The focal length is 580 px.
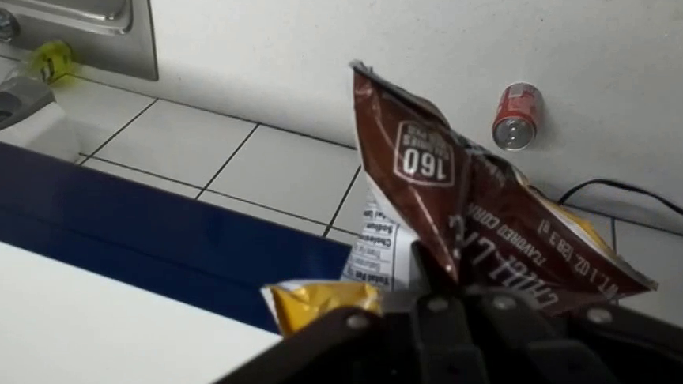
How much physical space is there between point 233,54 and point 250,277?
729 millimetres

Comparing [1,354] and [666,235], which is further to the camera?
[666,235]

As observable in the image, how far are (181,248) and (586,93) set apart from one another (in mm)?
689

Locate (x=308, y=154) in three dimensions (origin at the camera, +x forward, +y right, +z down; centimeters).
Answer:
(97.8, -5.6, -6.3)

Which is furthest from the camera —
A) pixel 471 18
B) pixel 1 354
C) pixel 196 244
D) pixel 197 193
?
pixel 197 193

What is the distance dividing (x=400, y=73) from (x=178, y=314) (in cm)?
67.2

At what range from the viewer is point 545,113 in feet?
2.808

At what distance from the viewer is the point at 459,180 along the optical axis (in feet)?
0.512

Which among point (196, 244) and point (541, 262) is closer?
point (541, 262)

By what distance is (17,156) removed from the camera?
0.360 metres

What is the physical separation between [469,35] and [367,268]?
0.724 m

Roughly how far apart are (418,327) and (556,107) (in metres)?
0.805

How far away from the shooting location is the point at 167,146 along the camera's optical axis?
95.6cm

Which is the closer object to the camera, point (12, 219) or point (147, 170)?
point (12, 219)

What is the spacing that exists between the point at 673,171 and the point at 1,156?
0.852 m

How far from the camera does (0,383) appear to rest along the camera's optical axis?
0.416 meters

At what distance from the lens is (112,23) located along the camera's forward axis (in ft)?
3.288

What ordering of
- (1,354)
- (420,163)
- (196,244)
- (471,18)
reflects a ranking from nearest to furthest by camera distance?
1. (420,163)
2. (196,244)
3. (1,354)
4. (471,18)

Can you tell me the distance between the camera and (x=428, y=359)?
3.86 inches

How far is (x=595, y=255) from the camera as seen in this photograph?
0.162 meters

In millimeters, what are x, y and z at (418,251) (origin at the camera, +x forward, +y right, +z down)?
(154, 21, 16)

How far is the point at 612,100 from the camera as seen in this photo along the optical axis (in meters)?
0.816

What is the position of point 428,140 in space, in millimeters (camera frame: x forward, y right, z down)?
(157, 23, -14)
